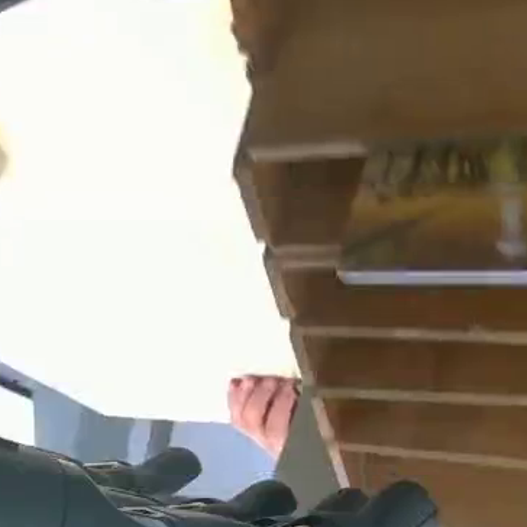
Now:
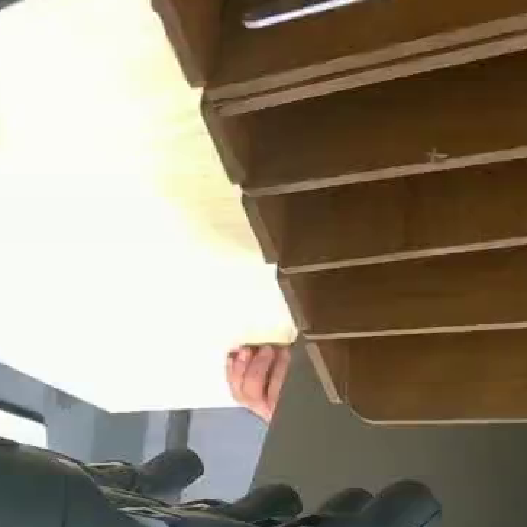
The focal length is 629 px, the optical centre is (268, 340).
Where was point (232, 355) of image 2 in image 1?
[234, 382]
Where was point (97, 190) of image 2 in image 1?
[127, 234]
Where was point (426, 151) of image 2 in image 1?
[467, 323]
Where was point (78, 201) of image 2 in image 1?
[106, 241]
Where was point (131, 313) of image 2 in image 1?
[140, 336]
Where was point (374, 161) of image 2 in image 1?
[417, 323]
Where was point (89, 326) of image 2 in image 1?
[97, 343]
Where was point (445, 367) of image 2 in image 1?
[454, 482]
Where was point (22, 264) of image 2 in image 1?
[41, 285]
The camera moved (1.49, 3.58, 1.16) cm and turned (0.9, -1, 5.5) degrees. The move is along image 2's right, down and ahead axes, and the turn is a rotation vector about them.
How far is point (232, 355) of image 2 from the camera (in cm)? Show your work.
Same point in image 1: (234, 382)
Lens distortion: small
With the camera's turn undone = (234, 382) rotated by (-0.9, 1, -5.5) degrees = (250, 394)
Disparity in y = 394 - 355 = 39 px
Pixels from centre = 394 - 340 = 54 px
Depth = (focal length * move down - pixels from centre * move ahead) / disparity = (629 * 3.58 - 54 * 1.16) / 39 = (2251.82 - 62.64) / 39 = 2189.18 / 39 = 56.1 cm
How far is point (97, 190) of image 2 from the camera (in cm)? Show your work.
Same point in image 1: (127, 234)
Lens distortion: small
With the camera's turn undone = (127, 234) rotated by (-0.9, 1, -5.5) degrees = (130, 258)
Disparity in y = 258 - 190 = 68 px
Pixels from centre = 258 - 340 = -82 px
Depth = (focal length * move down - pixels from centre * move ahead) / disparity = (629 * 3.58 - (-82) * 1.16) / 68 = (2251.82 - (-95.12)) / 68 = 2346.94 / 68 = 34.5 cm
